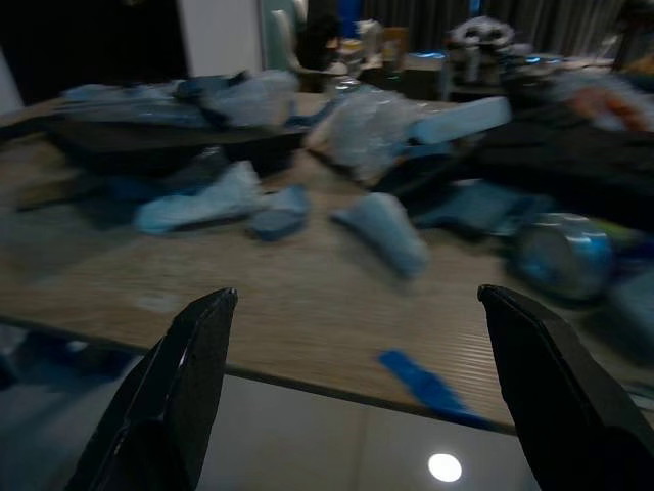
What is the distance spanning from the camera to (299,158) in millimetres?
490

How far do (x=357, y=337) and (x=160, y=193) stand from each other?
0.238 metres

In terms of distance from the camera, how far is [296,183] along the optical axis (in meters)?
0.418

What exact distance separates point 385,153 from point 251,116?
0.505ft

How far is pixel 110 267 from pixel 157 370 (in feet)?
0.859

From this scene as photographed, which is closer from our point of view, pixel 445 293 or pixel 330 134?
pixel 445 293

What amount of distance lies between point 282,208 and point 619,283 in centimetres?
24.9

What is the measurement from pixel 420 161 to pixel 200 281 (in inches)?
9.75

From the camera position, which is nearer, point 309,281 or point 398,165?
point 309,281

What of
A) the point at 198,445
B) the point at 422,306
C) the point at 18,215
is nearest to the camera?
the point at 198,445

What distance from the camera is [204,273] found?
295mm

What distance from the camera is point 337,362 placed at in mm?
227

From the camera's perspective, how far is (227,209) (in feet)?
1.165

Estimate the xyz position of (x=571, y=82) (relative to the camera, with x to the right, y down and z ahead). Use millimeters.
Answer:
(295, -192, 505)

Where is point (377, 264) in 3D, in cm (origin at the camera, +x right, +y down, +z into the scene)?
(3.6, 1.6, 30.4)

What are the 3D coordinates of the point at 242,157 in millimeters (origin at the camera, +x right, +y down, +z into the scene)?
(-84, -84, 418)

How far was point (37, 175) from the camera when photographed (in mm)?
441

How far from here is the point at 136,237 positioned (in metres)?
0.337

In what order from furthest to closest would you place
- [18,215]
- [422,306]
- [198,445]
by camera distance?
[18,215], [422,306], [198,445]

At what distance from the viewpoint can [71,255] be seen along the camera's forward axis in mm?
318

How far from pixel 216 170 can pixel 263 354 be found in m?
0.207

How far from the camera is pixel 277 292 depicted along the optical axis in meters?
0.277
